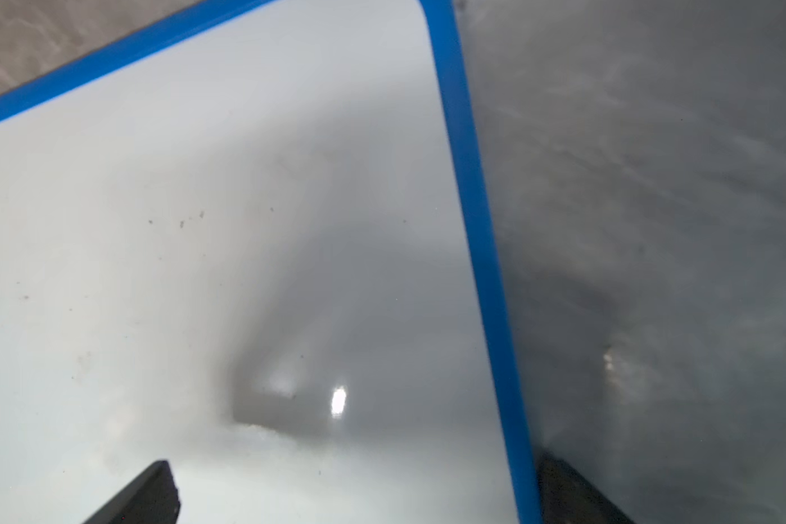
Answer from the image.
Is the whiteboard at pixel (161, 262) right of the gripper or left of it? Left
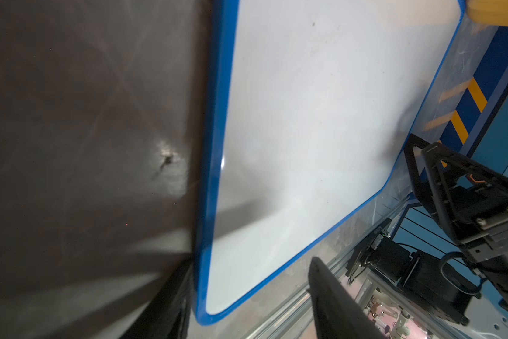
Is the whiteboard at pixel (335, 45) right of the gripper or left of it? Right
